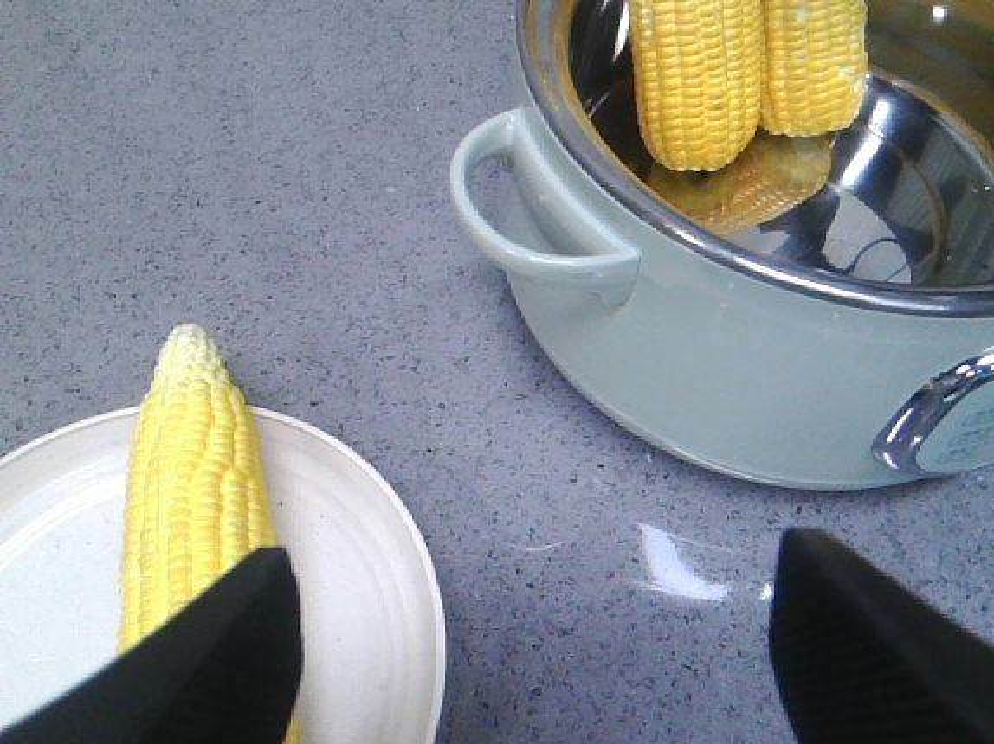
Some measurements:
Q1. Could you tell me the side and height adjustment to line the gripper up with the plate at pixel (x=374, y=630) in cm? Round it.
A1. 5 centimetres left, 12 centimetres down.

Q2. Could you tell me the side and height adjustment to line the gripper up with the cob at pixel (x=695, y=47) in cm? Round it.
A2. 6 centimetres right, 7 centimetres up.

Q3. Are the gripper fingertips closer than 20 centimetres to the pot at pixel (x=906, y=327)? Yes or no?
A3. Yes.

